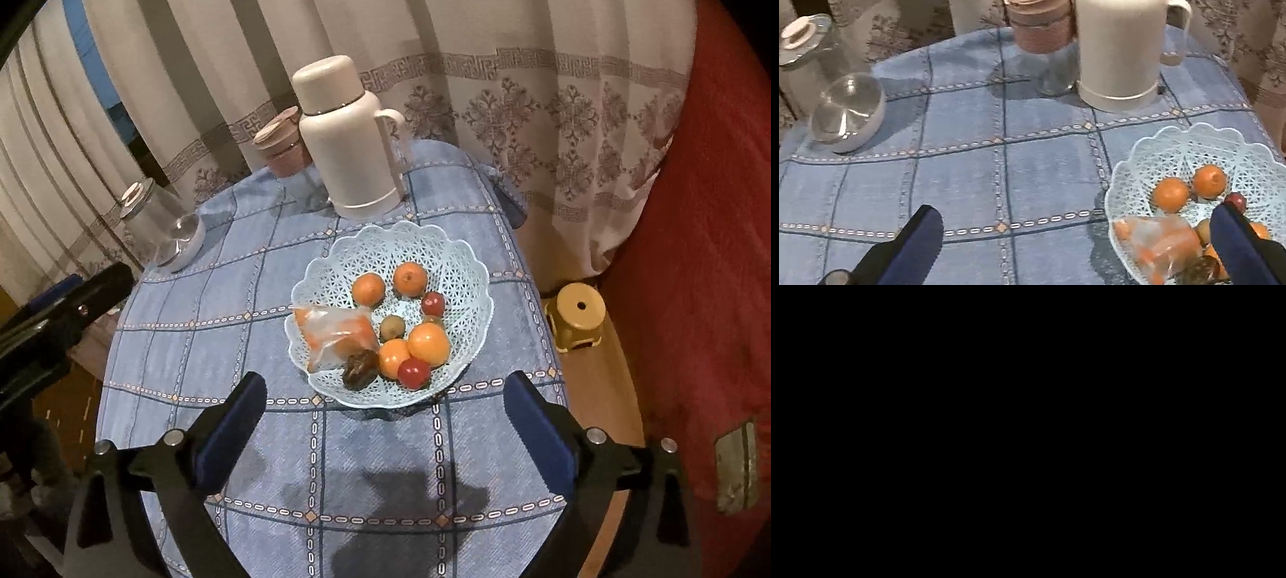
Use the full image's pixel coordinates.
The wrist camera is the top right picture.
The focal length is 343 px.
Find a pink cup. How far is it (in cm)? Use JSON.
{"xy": [1037, 16], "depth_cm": 40.0}
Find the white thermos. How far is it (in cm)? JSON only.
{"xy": [1121, 16], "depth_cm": 38.4}
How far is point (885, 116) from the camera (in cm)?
50.1
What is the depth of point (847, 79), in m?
0.482
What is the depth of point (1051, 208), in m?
0.381
